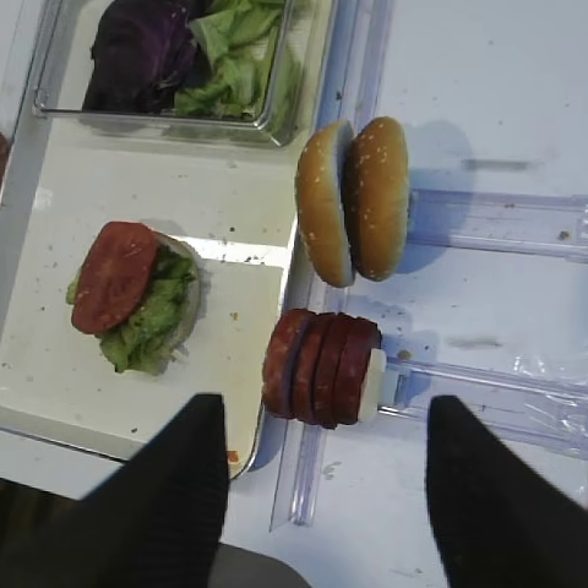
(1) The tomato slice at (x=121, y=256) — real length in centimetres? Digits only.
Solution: 7.9
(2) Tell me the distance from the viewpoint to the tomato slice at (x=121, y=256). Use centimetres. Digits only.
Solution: 40.8
